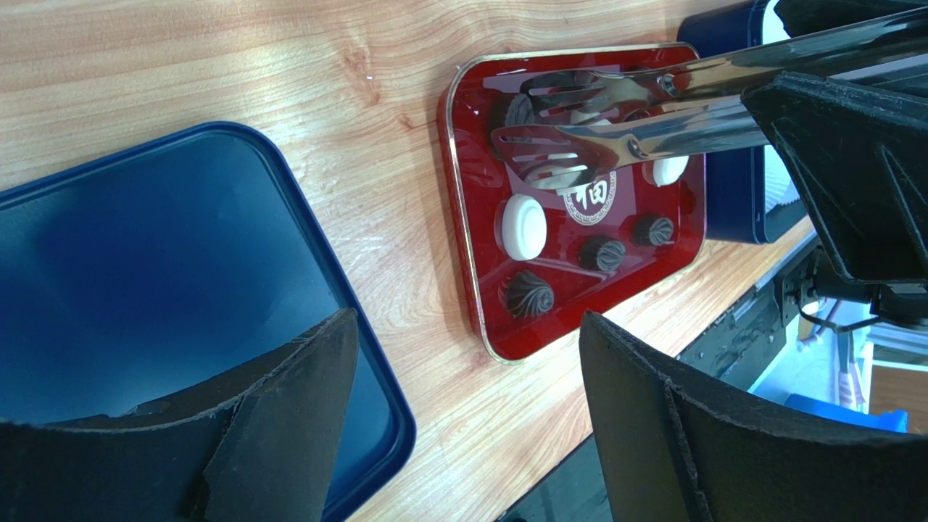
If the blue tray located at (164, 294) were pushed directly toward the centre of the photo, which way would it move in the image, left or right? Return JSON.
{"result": "right"}
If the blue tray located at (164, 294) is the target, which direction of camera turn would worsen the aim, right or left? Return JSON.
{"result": "right"}
